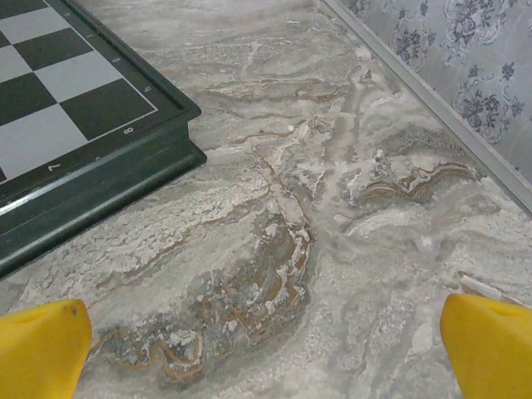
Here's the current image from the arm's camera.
Right now, the chessboard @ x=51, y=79 is 20.0 centimeters from the gripper tips.
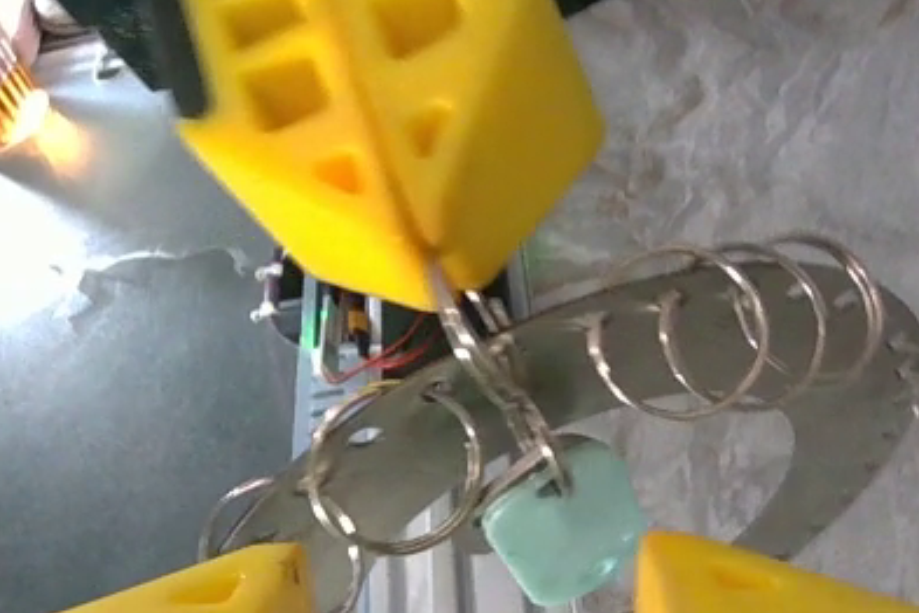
Right now, the teal key @ x=560, y=534 is 3.5 centimeters from the gripper tips.
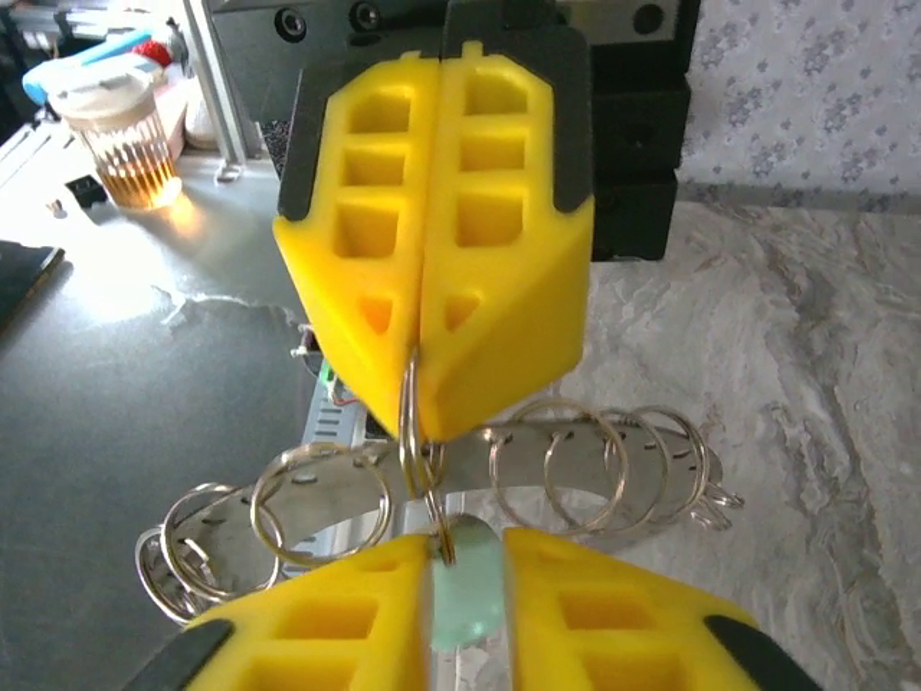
Right now, the key @ x=466, y=593 is 0.7 centimeters from the gripper tips.
